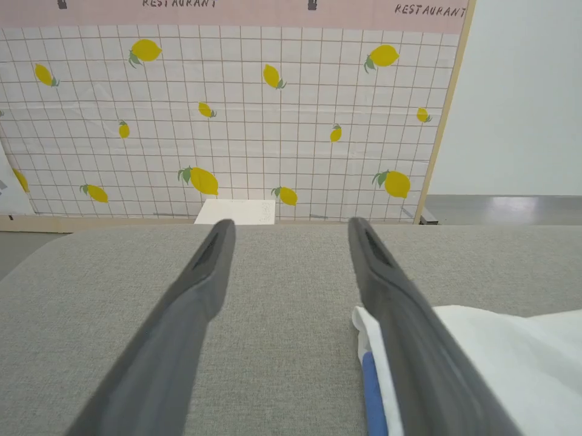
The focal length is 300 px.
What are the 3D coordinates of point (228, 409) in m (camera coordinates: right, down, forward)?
(-0.043, 0.133, 0.206)

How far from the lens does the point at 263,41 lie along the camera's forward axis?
714 mm

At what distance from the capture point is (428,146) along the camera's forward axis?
0.870 metres

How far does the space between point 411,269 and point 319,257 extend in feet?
0.341

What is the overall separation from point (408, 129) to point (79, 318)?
85.3 centimetres

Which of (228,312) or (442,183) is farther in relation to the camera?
(442,183)

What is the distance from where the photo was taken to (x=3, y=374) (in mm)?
220

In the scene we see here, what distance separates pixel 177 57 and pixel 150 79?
9.5 centimetres

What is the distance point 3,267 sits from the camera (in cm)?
84.4

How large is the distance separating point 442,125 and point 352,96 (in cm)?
27.6

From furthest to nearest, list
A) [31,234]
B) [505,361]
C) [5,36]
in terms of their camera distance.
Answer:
1. [31,234]
2. [5,36]
3. [505,361]

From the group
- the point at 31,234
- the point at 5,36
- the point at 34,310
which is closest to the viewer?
the point at 34,310

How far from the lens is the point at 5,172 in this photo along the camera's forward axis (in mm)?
857

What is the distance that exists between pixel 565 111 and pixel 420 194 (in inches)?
24.08

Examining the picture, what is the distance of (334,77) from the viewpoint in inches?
30.09

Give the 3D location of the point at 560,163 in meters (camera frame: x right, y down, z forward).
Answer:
(1.004, -0.204, 1.101)

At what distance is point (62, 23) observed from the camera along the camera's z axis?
0.667m

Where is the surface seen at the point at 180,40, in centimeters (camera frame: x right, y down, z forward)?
(-27.2, -44.1, 70.4)

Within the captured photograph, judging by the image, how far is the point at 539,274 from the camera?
0.335 meters

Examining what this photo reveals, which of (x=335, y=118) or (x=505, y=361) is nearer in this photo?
(x=505, y=361)

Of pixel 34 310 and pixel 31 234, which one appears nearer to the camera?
pixel 34 310

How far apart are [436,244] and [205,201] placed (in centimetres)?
71.9

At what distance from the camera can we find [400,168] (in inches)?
35.51
